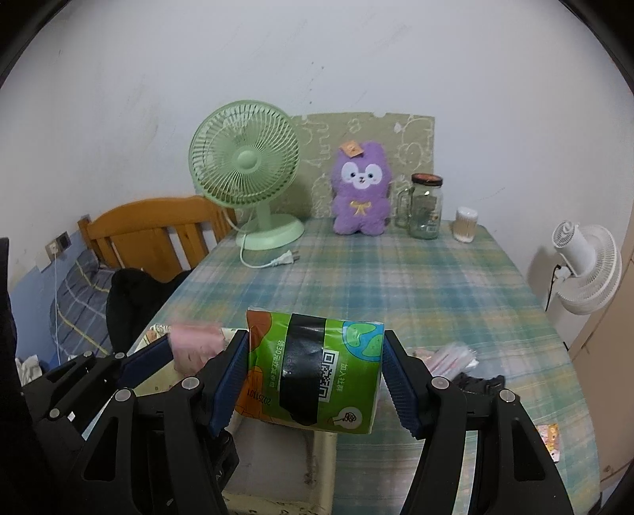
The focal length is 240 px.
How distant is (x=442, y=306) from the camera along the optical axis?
34.2cm

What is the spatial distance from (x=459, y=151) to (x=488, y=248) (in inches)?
10.07

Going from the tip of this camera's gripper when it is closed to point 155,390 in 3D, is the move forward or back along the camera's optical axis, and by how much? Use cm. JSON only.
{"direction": "forward", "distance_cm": 6.7}

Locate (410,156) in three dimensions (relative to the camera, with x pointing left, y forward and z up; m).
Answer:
(-0.237, 0.527, 0.289)

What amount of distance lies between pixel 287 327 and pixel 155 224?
847 mm

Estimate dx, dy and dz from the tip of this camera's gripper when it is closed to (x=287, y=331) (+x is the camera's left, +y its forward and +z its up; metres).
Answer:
(0.014, -0.017, 0.009)

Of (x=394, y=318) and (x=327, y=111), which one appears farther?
(x=327, y=111)

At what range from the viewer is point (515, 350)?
0.808 feet

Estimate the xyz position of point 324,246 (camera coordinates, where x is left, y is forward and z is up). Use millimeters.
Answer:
(-21, 530, 57)

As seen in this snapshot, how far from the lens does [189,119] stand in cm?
53.4

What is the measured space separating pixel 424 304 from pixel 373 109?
45.8cm

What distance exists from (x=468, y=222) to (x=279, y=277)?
0.43 meters

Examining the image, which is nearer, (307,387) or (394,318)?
(307,387)

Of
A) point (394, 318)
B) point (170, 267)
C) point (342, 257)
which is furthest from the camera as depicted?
point (170, 267)

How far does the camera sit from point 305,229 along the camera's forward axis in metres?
0.61

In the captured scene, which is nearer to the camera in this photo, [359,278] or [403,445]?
[403,445]

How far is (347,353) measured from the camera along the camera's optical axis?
10.3 centimetres

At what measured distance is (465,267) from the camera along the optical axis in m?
0.42

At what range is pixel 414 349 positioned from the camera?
0.29 metres

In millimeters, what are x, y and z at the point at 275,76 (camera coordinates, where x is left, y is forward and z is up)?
(98, 455, 484)

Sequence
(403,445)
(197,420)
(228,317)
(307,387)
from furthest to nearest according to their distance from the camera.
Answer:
(228,317) → (403,445) → (307,387) → (197,420)

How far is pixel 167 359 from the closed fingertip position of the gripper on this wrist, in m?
0.10

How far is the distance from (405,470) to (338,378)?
0.573 feet

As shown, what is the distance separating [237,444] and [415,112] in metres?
0.70

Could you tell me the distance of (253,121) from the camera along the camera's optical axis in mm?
368

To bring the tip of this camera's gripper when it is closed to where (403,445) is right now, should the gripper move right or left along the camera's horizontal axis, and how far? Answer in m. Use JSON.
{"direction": "right", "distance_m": 0.087}

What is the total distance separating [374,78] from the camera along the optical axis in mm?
428
